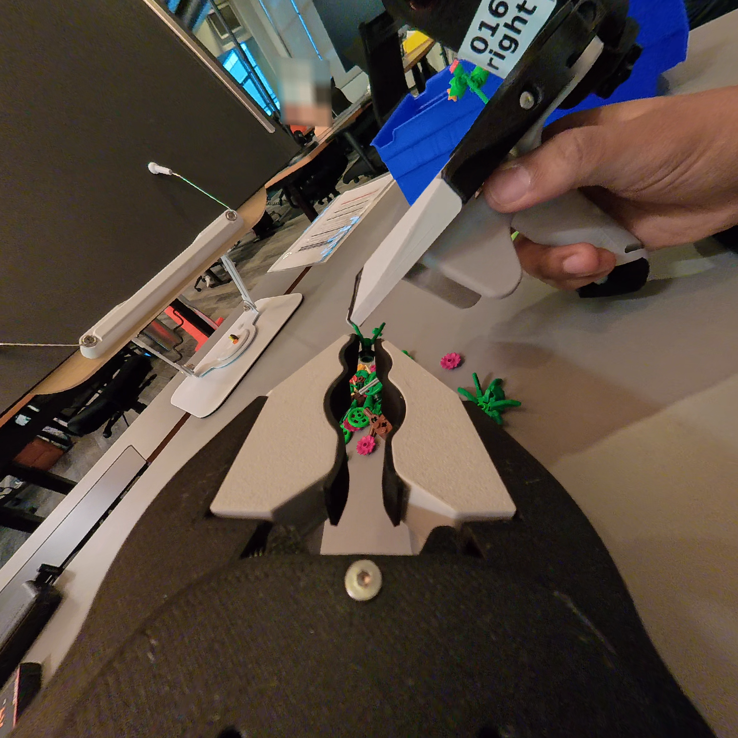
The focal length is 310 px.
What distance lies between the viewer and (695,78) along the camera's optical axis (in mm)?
297

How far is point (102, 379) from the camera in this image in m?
1.82

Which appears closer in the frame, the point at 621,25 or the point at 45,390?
the point at 621,25

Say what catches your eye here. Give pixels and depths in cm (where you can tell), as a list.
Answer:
- small green sprig [368, 334]
- pink flower [450, 360]: 23.1 cm
- blue bin [431, 135]: 36.8 cm

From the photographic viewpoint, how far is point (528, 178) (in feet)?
0.41

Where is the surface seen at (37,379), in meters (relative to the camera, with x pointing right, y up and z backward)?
(-0.303, -0.010, -0.283)

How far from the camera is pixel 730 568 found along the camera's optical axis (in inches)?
4.22

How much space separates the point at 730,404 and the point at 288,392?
186 mm

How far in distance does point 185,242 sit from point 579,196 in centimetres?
36.2

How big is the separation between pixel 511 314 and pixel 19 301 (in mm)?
429

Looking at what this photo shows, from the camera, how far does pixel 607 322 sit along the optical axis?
189 millimetres

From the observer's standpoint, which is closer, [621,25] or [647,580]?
[647,580]

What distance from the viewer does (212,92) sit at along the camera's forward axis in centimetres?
35.9

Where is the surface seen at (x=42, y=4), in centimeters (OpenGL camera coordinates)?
(-31.7, 35.4, -30.0)

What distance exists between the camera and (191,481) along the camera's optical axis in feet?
0.23

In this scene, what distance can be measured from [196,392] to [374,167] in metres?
2.09

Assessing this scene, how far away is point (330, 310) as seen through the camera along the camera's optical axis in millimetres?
395

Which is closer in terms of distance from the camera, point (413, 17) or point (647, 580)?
point (647, 580)
